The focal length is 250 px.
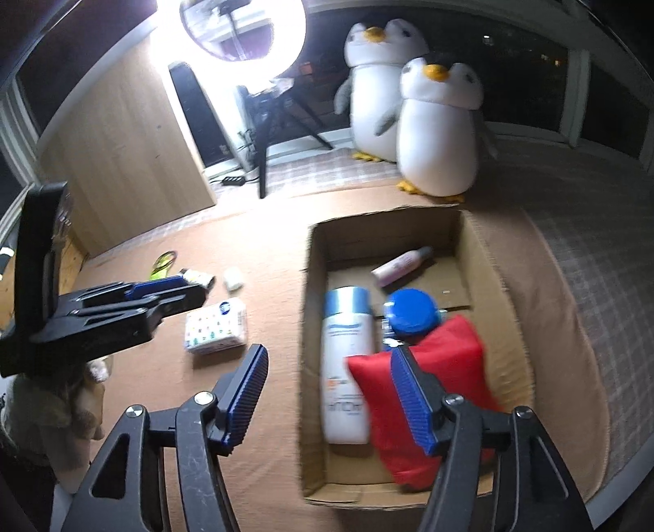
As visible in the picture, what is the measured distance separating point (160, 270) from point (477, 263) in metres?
0.474

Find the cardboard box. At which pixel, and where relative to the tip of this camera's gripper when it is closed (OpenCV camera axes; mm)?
[310, 287], offset (-18, -34, 106)

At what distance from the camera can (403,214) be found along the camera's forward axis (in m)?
0.252

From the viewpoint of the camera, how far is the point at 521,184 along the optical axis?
0.328 m

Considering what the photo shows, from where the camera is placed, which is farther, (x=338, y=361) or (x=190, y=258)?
(x=190, y=258)

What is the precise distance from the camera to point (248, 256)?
354 millimetres

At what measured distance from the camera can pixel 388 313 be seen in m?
0.233

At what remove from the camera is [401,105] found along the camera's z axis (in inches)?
10.54

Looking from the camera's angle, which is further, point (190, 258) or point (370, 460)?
point (190, 258)

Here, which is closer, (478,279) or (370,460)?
(370,460)

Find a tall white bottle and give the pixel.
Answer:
(343, 370)

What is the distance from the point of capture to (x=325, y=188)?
40.4 centimetres

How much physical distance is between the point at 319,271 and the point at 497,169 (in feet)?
1.297

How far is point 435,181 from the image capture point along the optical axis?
0.304 metres

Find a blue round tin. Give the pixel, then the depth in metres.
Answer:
[410,312], 0.228 metres

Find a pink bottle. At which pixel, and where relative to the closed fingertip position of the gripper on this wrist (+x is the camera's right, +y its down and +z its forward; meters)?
[402,262], offset (0.076, -0.059, 0.128)

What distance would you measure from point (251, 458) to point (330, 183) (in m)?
0.417

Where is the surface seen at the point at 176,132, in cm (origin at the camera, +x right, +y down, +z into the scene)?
(-28.6, -28.5, 34.7)

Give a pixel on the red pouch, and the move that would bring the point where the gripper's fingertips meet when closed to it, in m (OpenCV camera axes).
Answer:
[461, 362], offset (0.094, 0.020, 0.028)

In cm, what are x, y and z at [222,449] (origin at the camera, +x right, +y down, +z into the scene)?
(-3.2, 5.0, 6.0)

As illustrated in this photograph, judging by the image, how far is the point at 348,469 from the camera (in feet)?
0.588

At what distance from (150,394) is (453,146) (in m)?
0.514
